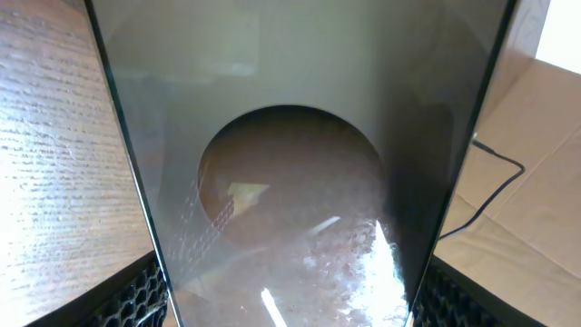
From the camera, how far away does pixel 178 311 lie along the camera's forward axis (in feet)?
0.32

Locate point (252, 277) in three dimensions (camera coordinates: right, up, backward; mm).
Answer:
(-12, -35, -90)

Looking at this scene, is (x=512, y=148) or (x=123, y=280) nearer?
(x=123, y=280)

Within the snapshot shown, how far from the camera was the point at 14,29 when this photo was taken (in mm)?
96

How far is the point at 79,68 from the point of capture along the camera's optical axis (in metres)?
0.11

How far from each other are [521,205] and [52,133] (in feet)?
3.12

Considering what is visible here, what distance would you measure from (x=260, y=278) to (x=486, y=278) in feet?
3.02

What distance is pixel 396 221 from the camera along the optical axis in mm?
80

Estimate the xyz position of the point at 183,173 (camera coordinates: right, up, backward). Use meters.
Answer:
(-0.028, -0.003, -0.076)

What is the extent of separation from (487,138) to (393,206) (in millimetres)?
907

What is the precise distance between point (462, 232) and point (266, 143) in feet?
3.04

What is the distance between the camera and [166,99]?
0.07 meters

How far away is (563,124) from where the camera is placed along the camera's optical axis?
2.379 ft

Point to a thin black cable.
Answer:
(522, 168)

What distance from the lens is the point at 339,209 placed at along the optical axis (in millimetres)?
79

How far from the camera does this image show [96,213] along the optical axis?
159mm

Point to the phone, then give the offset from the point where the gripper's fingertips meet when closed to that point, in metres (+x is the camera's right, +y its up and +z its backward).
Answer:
[290,182], offset (0.000, 0.029, 0.019)

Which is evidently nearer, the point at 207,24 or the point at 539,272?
the point at 207,24

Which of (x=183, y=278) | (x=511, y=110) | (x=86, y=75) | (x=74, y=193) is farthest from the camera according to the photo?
(x=511, y=110)
